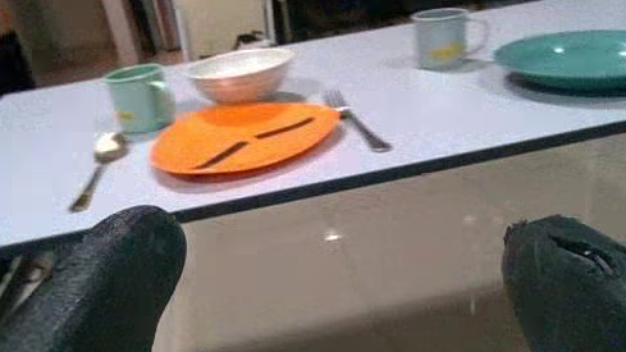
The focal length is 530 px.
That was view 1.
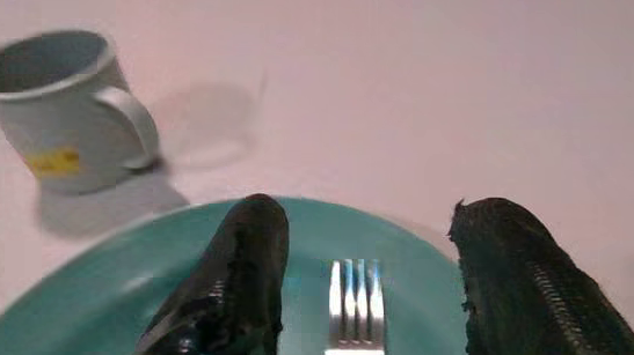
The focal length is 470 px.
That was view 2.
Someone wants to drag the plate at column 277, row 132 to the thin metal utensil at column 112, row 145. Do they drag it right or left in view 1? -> left
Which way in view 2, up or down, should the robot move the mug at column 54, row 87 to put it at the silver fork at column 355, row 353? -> down
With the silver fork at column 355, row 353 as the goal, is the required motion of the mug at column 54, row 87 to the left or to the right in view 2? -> right
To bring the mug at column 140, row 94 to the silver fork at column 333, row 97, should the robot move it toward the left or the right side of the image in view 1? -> right
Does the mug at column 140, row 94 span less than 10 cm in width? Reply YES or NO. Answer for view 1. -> YES
